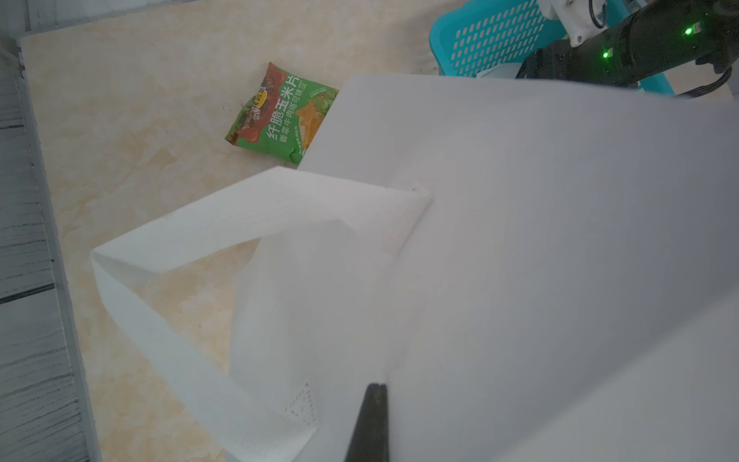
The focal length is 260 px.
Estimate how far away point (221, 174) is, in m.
0.377
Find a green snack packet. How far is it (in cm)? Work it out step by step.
Position in the image: (275, 126)
Opposite edges: (261, 152), (301, 78)
Span in pixels = sqrt((301 - 261)^2 + (152 - 78)^2) = 84 px
Physical span ≈ 11.2 cm
Distance from the camera = focal length * physical span / span in pixels = 260 * 11.2 / 84 = 34.7 cm
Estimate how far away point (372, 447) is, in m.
0.063
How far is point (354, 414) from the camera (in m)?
0.074
